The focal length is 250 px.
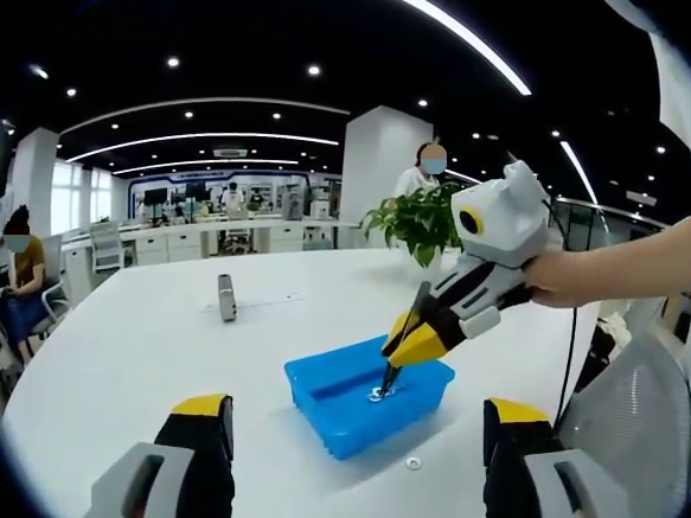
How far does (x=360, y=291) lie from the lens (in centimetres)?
68.1

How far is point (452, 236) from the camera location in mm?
712

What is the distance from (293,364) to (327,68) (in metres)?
3.148

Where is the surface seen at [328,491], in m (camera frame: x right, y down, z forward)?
(-0.019, 0.198, 0.145)

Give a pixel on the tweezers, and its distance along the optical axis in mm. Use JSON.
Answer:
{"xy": [389, 373], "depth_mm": 200}

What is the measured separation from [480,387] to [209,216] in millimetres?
5535

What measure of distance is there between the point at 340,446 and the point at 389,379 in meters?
0.076

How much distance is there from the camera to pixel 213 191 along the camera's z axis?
15.991ft

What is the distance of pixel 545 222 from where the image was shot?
0.155 metres

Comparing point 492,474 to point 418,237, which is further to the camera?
point 418,237

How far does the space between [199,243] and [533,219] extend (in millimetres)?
2616

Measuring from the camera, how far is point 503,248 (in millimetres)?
163

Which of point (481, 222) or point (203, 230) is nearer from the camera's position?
point (481, 222)

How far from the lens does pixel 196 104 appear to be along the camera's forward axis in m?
2.827

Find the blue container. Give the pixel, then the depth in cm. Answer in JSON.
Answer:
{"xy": [325, 416], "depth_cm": 18.8}

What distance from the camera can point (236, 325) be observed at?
442mm

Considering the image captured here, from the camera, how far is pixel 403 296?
2.123 ft

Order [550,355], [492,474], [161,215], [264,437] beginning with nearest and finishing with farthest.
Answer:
1. [492,474]
2. [264,437]
3. [550,355]
4. [161,215]

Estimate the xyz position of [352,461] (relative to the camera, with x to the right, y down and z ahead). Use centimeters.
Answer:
(0.3, 19.2, 18.1)
